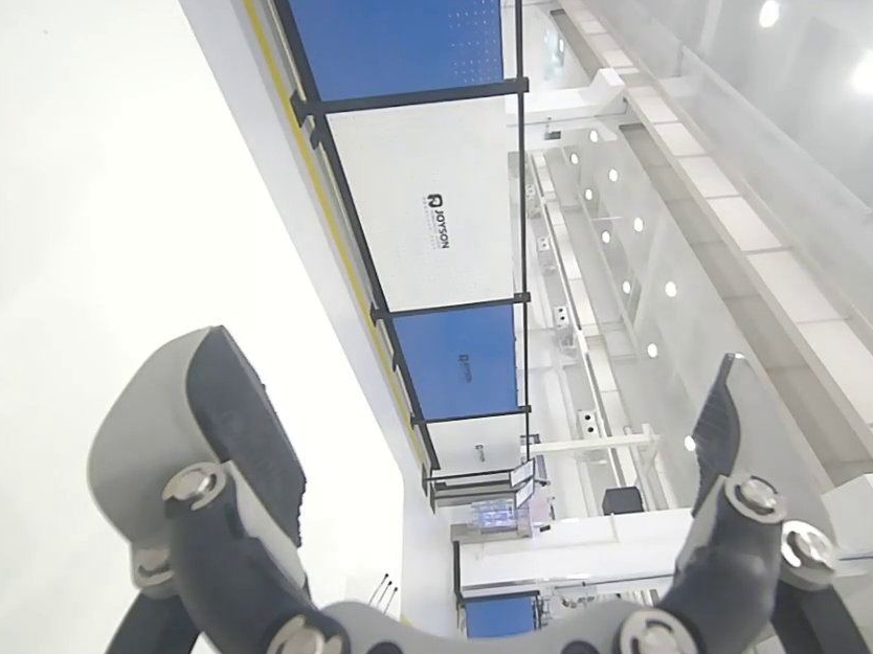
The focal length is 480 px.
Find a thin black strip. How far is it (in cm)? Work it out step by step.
Position in the image: (506, 87)
Edges: (305, 109), (528, 84)
Size in pixels = √((528 - 305)² + (109 - 84)²) = 224 px
Real size ≈ 100.8 cm
Depth = focal length · real size / size in pixels = 480 · 100.8 / 224 = 216.0 cm
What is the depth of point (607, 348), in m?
6.393
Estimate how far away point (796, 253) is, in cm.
403.4
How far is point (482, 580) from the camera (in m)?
4.174
